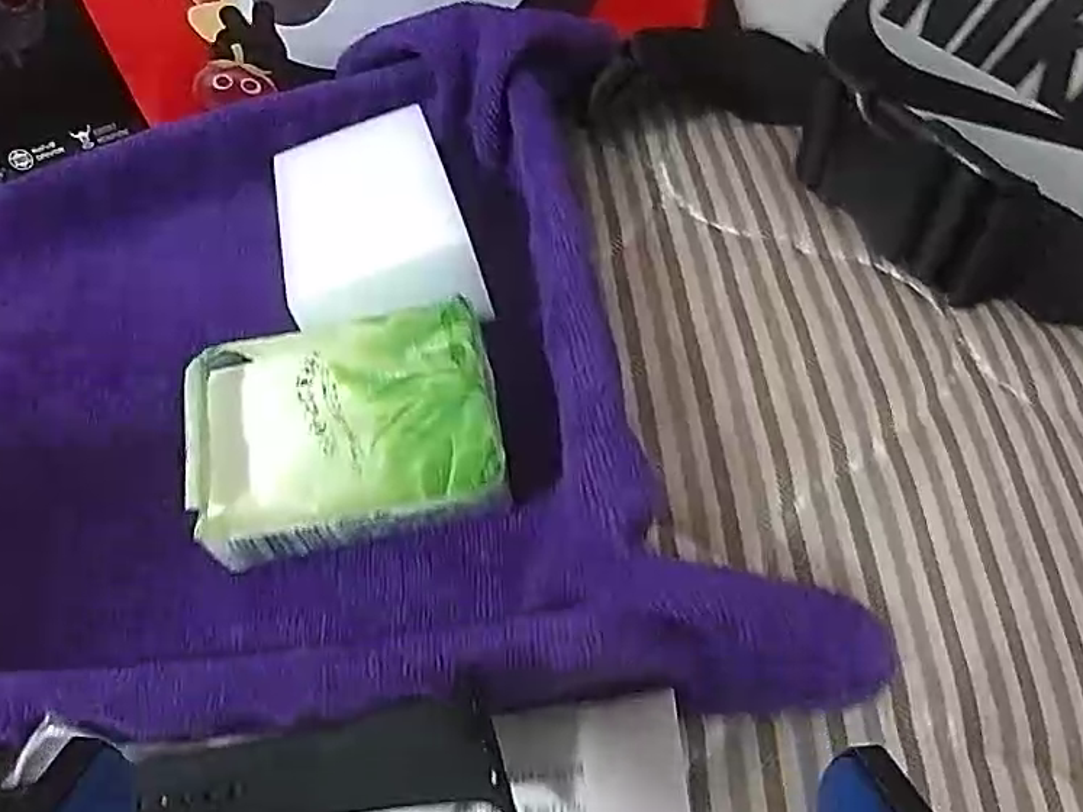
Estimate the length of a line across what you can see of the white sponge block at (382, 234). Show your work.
Real span ~ 4.9 cm
Opposite edges: (282, 268), (458, 209)
Span in pixels = sqrt((458 - 282)**2 + (268 - 209)**2) = 186 px
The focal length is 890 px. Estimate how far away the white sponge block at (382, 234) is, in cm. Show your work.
Depth = focal length * real span / span in pixels = 890 * 4.9 / 186 = 23.4 cm
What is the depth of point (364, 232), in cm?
22.7
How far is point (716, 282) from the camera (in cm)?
24.8
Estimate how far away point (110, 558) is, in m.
0.230
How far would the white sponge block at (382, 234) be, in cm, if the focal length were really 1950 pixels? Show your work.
Depth = focal length * real span / span in pixels = 1950 * 4.9 / 186 = 51.4 cm
